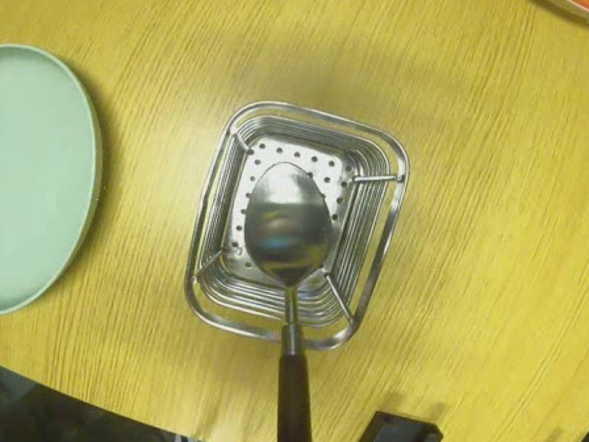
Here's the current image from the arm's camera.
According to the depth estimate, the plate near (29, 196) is 10.3 inches from the camera.
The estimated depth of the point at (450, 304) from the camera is 10.7 inches.
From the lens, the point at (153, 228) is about 10.6 inches away.
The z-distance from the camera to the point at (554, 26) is 10.4 inches.
